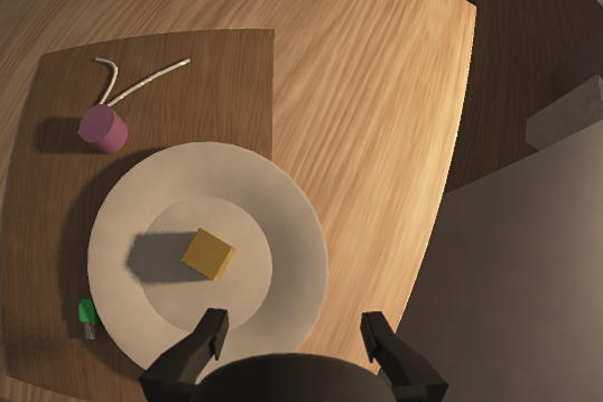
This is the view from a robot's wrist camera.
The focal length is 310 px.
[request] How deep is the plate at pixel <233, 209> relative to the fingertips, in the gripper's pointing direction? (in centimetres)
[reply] around 10 centimetres
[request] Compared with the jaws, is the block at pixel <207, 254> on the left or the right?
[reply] left
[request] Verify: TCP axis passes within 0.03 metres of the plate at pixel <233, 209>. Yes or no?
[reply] no
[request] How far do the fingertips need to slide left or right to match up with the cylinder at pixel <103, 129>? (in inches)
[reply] 6 inches left
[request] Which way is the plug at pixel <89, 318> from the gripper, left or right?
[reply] left
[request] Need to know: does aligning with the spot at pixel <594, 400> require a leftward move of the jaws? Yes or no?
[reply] no
